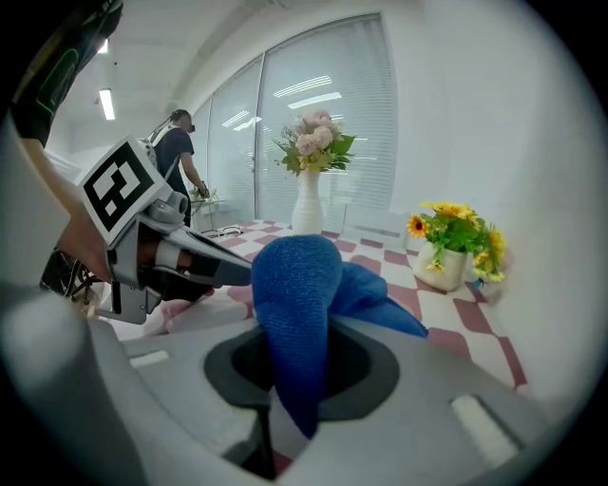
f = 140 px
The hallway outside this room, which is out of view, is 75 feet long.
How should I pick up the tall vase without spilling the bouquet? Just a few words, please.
Grip its body gently, keep upright
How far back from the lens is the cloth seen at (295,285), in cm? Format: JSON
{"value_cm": 8}
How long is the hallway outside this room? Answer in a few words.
75 feet
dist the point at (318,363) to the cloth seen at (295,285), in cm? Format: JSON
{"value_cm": 5}
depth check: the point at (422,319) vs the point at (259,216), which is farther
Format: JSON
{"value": "point at (259,216)"}
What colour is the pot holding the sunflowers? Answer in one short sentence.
The pot is off-white.
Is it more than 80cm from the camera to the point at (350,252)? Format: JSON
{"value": false}
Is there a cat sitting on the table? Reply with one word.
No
